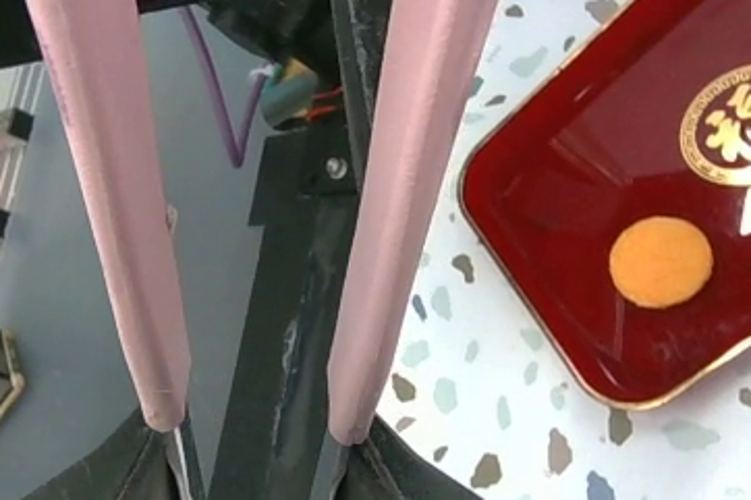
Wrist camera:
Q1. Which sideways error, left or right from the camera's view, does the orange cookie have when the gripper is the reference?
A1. right

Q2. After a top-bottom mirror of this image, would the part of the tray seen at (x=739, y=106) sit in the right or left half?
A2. right

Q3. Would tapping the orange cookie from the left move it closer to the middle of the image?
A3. no

